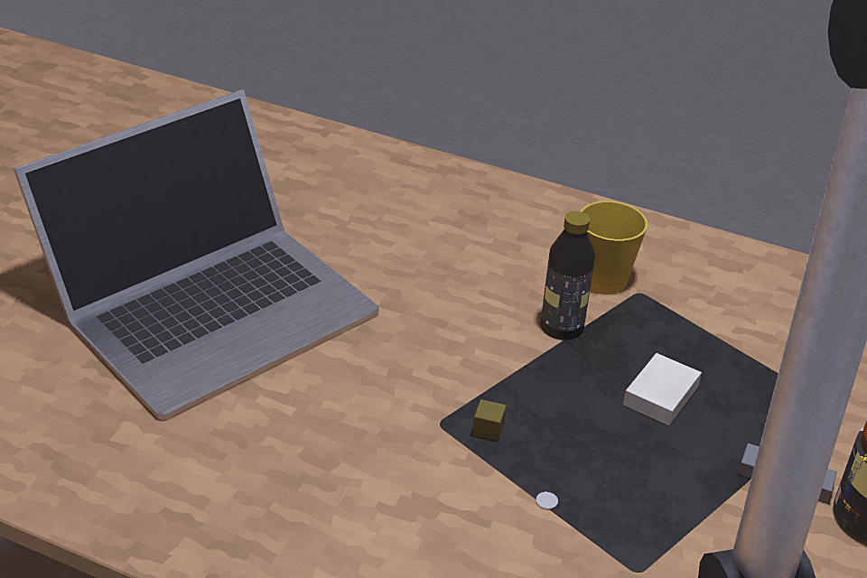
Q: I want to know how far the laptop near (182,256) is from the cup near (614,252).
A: about 0.56 metres
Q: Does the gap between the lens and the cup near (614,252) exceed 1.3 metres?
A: yes
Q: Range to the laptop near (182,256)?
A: about 1.62 metres
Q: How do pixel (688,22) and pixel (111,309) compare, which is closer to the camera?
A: pixel (111,309)
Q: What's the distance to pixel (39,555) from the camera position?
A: about 2.04 metres
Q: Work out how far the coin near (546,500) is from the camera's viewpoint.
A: about 1.35 metres
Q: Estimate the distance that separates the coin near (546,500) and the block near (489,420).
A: about 0.12 metres
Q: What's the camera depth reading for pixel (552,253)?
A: about 1.51 metres
